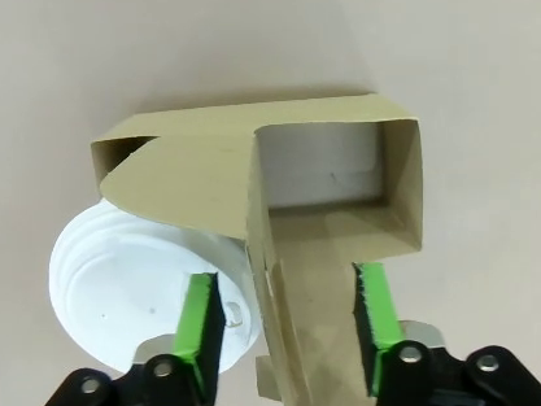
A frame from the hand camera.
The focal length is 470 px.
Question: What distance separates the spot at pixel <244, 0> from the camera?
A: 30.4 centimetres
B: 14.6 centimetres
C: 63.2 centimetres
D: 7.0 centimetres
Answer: A

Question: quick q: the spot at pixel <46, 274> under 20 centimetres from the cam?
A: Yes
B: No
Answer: B

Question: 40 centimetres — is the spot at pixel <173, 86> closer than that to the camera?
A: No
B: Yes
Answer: B

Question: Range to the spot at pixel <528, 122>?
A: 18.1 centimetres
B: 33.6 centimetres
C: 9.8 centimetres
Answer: B

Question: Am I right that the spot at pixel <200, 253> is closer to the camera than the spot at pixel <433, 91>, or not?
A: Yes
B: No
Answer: A

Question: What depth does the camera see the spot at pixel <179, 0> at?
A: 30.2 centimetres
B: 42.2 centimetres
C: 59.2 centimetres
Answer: A

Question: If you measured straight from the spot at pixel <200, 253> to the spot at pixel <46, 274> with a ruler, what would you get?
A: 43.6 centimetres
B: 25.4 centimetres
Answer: B

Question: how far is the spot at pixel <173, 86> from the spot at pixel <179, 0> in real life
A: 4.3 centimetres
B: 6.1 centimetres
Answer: B

